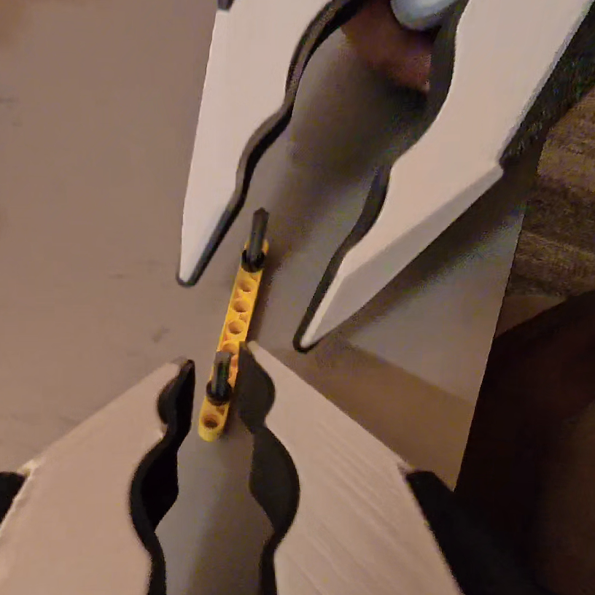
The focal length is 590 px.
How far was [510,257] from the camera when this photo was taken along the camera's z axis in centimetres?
22.7

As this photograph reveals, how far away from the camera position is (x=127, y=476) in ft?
0.287

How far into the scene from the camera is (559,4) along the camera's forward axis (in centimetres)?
15.8

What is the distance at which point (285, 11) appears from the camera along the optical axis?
0.157m

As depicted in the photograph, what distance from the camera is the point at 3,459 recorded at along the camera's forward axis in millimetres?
152

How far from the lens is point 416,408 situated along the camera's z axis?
0.612ft

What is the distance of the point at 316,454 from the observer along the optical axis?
0.321 feet

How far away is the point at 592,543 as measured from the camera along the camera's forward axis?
15.6cm

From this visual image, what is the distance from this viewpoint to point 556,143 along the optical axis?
1.457m

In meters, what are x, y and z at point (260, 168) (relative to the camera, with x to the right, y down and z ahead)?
(-0.016, -0.044, 0.232)
